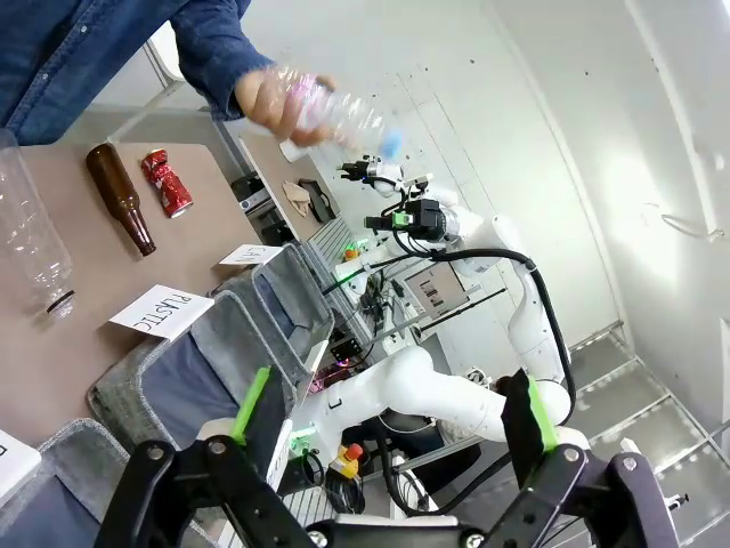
- camera distance difference point 500,114 vs point 670,212: 0.98 m.
- point 402,56 camera range: 2.95 m.
- point 83,155 camera range: 0.55 m.
- closer: point 30,175 or point 585,472: Point 585,472.
- Distance (point 30,175, point 500,114): 3.27 m.
- camera depth of point 357,25: 2.87 m.
